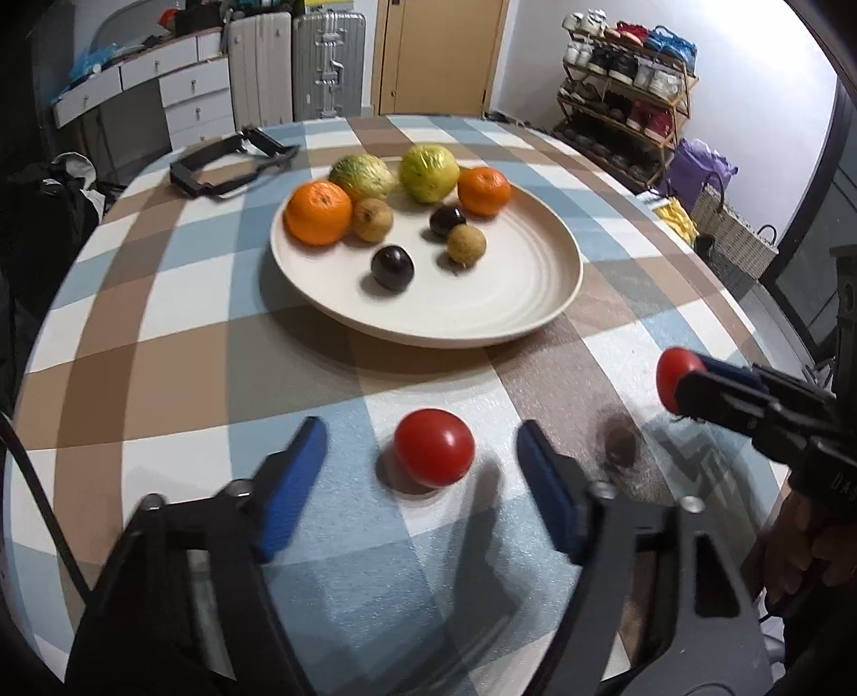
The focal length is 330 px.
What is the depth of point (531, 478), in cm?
9.4
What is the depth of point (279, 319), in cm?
16.7
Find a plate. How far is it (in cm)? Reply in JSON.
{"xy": [528, 276], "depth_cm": 20.7}
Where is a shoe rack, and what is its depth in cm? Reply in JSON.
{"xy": [584, 107], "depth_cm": 119.7}
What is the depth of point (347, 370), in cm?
15.3
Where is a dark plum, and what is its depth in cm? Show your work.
Position in the image: (391, 262)
Edge pixels: (376, 252), (408, 283)
Size in pixels = √((408 - 376)² + (283 - 252)²) = 45 px
Physical size ≈ 2.4 cm
Distance from the camera = focal length · physical size / size in pixels = 330 · 2.4 / 45 = 17.6 cm
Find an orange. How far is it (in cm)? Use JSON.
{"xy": [316, 216], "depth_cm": 17.7}
